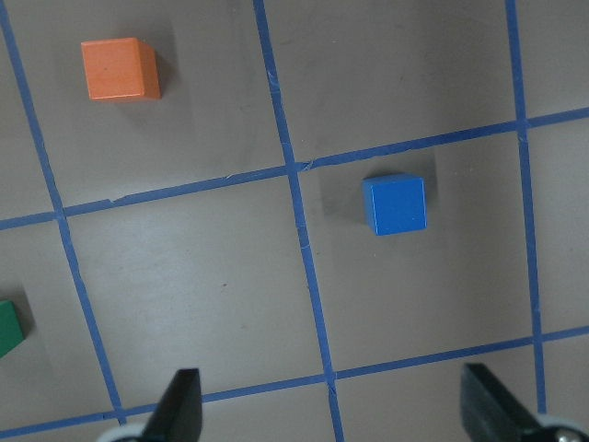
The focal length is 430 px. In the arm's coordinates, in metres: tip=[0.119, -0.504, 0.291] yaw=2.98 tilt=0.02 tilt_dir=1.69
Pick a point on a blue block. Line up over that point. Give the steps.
Blue block: pixel (393, 197)
Spot straight below the gripper: (306, 239)
Offset right in the picture: about 0.078 m
Offset up in the picture: about 0.046 m
Picture right, in the arm's axes = (cos(yaw), sin(yaw)) = (cos(2.98), sin(2.98)) = (-0.987, 0.161)
Picture up, in the arm's axes = (-sin(yaw), cos(yaw)) = (-0.161, -0.987)
Move = offset right * picture right + offset up * picture up = 0.078 * (-0.987, 0.161) + 0.046 * (-0.161, -0.987) = (-0.084, -0.033) m
Goal = tip + move = (0.119, -0.504) + (-0.084, -0.033) = (0.035, -0.537) m
Length of the move = sqrt((-0.084)^2 + (-0.033)^2) = 0.090 m
Lined up already (within 0.02 m)? 0.090 >= 0.02, so no
